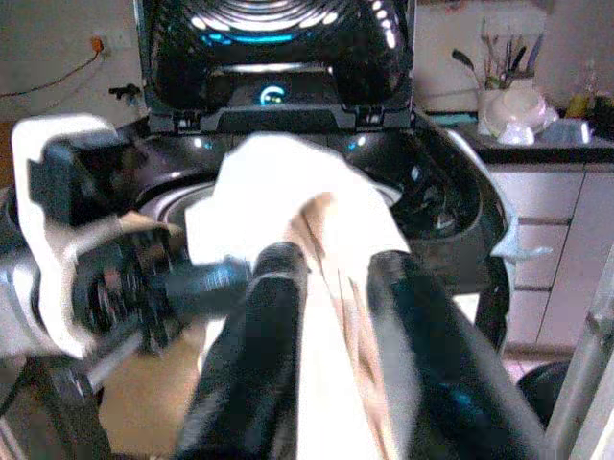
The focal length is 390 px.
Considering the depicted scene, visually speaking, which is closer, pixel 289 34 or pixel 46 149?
pixel 46 149

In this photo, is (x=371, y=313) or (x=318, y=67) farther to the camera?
(x=318, y=67)

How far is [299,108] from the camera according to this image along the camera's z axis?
0.72 metres

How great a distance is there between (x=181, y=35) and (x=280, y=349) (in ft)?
2.55

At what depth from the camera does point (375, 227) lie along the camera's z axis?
4.77 inches

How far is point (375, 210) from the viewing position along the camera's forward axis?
0.424 ft

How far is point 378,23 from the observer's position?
676mm

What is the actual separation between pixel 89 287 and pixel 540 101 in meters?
1.50

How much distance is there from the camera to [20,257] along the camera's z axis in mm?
205

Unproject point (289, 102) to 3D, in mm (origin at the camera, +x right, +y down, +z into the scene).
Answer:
(-26, -236, 721)

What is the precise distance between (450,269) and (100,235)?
31.7 centimetres

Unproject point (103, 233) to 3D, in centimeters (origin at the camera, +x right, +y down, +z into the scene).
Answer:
(-10.1, 0.3, 19.4)

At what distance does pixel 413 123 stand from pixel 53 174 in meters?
0.63

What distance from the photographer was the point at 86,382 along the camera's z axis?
15.0cm

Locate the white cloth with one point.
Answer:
(287, 193)

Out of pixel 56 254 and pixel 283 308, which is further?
pixel 56 254

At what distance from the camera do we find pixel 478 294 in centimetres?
39.2

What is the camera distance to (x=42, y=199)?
165 millimetres
